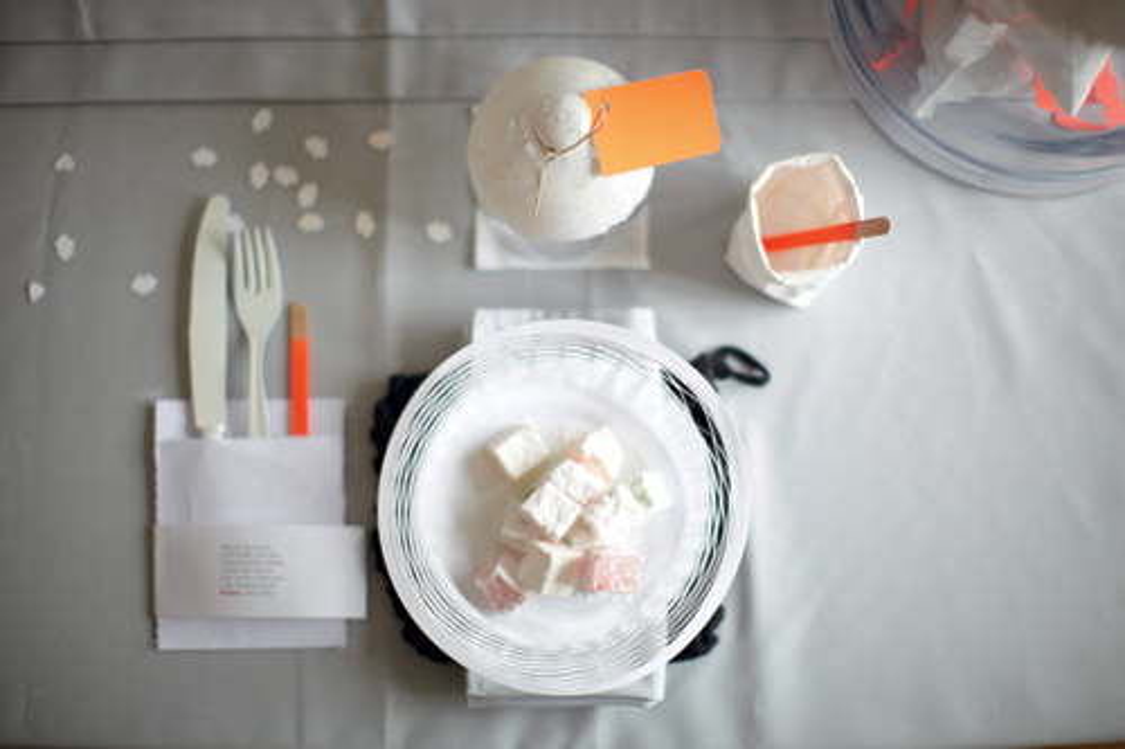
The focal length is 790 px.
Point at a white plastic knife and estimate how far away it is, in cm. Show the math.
Pixel: (210, 320)
Edges: (208, 435), (214, 196)
Size in pixels = √((214 − 208)² + (435 − 196)²) = 239 px
Physical size ≈ 12.2 cm
Depth = focal length × physical size / size in pixels = 790 × 12.2 / 239 = 40.3 cm
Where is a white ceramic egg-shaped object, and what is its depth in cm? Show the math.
Pixel: (529, 145)
Edges: (520, 68), (577, 239)
Size in pixels = √((577 − 520)² + (239 − 68)²) = 180 px
Physical size ≈ 7.5 cm
Depth = focal length × physical size / size in pixels = 790 × 7.5 / 180 = 32.9 cm
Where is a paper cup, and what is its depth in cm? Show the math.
Pixel: (795, 212)
Edges: (763, 293), (831, 154)
Size in pixels = √((831 − 763)² + (293 − 154)²) = 155 px
Physical size ≈ 7.7 cm
Depth = focal length × physical size / size in pixels = 790 × 7.7 / 155 = 39.2 cm
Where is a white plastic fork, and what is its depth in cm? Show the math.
Pixel: (257, 311)
Edges: (255, 230), (259, 435)
Size in pixels = √((259 − 255)² + (435 − 230)²) = 205 px
Physical size ≈ 10.6 cm
Depth = focal length × physical size / size in pixels = 790 × 10.6 / 205 = 40.8 cm
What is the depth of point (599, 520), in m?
0.36
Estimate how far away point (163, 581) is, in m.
0.40
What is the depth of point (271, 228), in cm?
41.8
